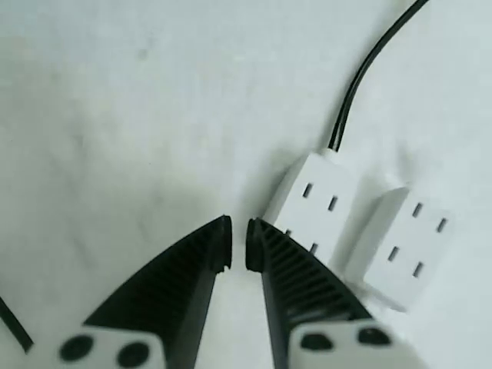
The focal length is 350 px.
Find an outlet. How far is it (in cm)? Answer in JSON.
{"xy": [311, 204], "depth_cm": 14.6}
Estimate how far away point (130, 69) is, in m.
0.169
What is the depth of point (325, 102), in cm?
17.1
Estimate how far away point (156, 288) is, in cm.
9.4
